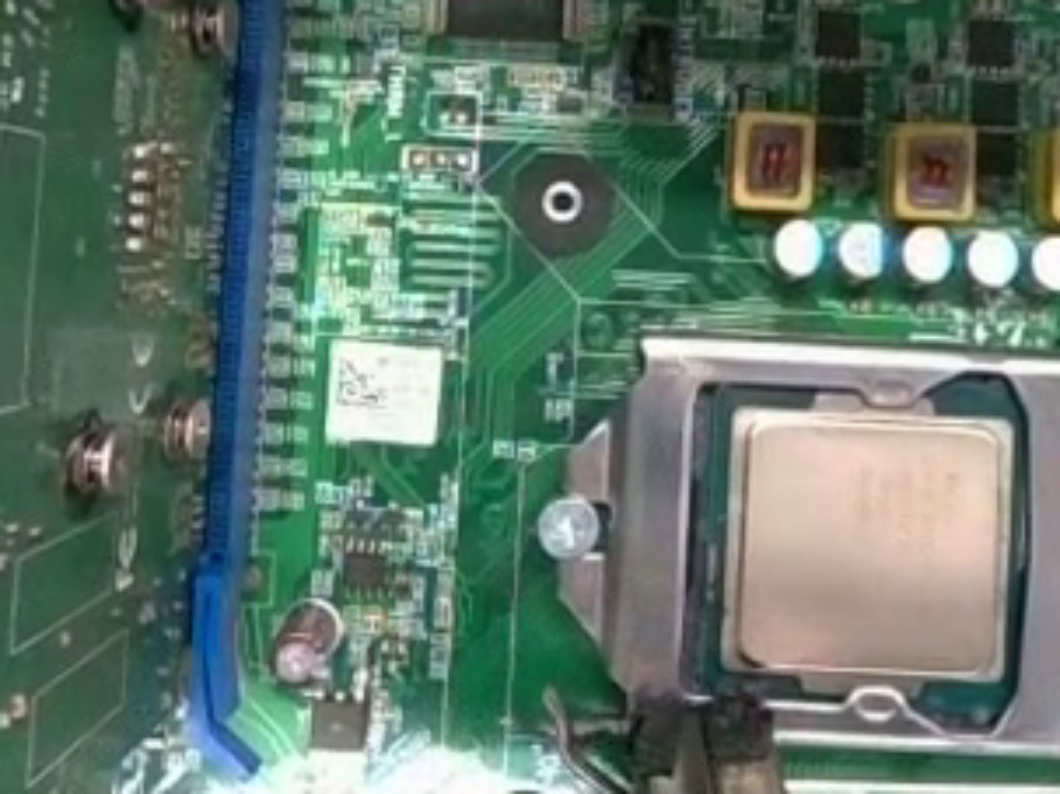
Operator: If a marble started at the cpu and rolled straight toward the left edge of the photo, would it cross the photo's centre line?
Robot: yes
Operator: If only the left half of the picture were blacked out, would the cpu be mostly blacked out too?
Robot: no
